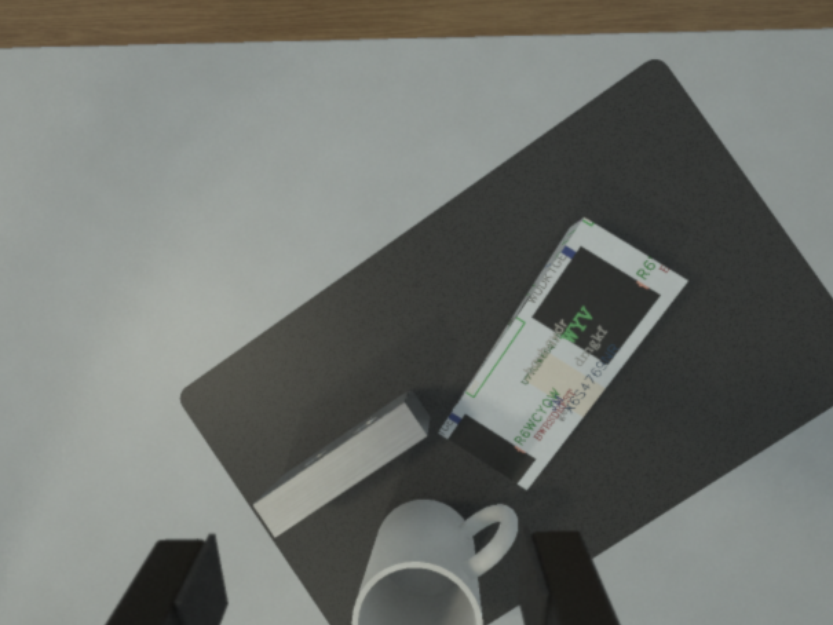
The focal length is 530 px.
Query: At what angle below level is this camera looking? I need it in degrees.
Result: 87
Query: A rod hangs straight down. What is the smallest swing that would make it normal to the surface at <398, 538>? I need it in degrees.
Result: 90
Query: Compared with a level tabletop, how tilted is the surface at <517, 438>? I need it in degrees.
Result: 13
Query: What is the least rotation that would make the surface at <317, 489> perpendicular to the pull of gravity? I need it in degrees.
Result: 0
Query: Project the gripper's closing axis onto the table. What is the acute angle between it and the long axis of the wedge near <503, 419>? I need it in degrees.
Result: 56
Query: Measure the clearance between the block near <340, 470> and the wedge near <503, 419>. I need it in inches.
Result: 0.4
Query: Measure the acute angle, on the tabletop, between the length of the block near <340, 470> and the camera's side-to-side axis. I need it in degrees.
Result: 35
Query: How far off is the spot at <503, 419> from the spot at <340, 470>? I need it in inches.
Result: 4.4
